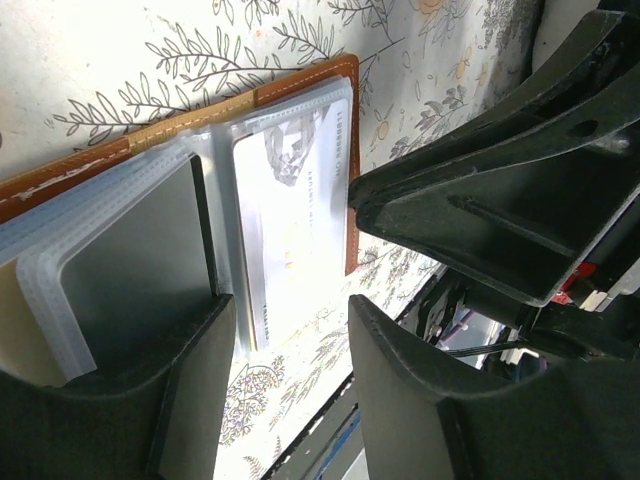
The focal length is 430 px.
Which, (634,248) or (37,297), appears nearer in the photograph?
(37,297)

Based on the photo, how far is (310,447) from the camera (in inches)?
11.29

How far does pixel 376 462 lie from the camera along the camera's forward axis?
90mm

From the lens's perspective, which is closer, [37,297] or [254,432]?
[37,297]

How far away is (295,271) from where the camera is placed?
0.17 m

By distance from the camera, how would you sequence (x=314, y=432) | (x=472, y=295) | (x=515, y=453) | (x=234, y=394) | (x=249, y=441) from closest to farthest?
(x=515, y=453)
(x=234, y=394)
(x=249, y=441)
(x=314, y=432)
(x=472, y=295)

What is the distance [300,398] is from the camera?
24.5 centimetres

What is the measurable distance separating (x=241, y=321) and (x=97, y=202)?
79 millimetres

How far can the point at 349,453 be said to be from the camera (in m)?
0.36

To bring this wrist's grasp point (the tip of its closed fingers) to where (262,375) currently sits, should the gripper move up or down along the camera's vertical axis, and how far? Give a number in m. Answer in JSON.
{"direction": "down", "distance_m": 0.043}

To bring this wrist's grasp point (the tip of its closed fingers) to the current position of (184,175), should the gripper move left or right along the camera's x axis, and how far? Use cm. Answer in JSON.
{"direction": "left", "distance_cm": 2.5}

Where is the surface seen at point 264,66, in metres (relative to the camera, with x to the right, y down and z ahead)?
(-0.017, -0.054, 0.133)

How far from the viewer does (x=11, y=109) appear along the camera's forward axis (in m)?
0.08

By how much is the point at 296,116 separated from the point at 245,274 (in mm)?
55

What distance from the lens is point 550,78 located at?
0.553 feet

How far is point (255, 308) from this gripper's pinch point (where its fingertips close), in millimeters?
17

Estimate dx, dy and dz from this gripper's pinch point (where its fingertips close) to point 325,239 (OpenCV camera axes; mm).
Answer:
(12, -21, 28)

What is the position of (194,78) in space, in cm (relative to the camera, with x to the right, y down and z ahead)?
(-3.4, -4.3, 11.4)

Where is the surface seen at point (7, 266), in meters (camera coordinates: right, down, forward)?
(-0.061, 0.005, 0.081)

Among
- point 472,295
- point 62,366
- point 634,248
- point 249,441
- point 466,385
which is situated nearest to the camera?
point 466,385

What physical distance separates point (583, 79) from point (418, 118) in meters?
0.09

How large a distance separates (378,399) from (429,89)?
0.633ft

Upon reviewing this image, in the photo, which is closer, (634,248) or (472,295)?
(634,248)

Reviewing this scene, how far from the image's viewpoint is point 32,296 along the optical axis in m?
0.09

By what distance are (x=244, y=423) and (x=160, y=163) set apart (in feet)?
0.48

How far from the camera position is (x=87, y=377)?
0.08 meters

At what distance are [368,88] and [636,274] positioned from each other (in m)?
0.12
